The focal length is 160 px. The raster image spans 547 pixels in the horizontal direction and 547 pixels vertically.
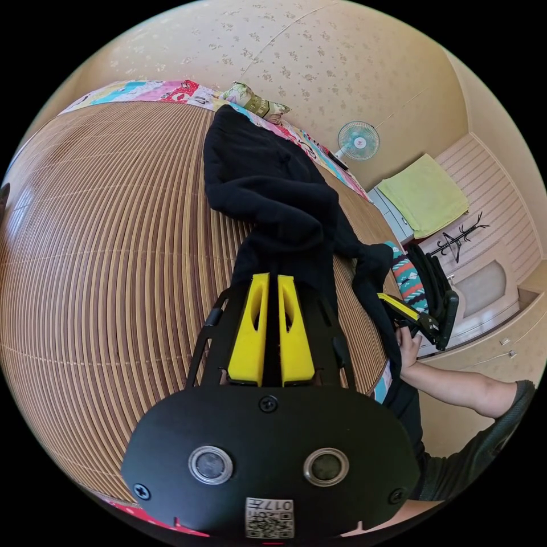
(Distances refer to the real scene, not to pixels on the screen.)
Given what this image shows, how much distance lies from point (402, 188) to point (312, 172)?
7.146 ft

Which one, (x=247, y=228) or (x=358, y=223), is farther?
(x=358, y=223)

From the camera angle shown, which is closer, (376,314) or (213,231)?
(213,231)

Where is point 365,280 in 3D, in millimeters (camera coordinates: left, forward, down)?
(-204, 329, 2)

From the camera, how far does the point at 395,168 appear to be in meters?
1.591

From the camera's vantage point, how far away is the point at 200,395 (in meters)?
0.046

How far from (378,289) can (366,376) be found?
0.221m

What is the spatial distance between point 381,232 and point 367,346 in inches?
33.32

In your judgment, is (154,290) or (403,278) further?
(403,278)

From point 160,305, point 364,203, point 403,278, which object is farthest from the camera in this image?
point 364,203

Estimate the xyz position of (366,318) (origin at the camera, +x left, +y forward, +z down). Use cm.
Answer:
(-20.2, 31.4, 8.5)

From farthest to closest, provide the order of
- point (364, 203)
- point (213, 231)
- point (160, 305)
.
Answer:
point (364, 203) > point (213, 231) > point (160, 305)

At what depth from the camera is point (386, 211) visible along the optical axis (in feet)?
5.949

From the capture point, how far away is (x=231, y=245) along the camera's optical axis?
198mm

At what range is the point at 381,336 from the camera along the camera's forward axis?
0.310 metres

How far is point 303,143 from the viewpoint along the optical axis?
0.832 metres

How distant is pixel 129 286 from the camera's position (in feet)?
0.366

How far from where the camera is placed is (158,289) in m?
0.128

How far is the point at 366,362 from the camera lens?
0.800 feet

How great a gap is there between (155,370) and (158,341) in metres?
0.025

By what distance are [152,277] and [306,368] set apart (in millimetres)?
151

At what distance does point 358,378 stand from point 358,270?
0.212 m

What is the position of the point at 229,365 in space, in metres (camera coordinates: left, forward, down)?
(0.020, 0.064, 0.038)
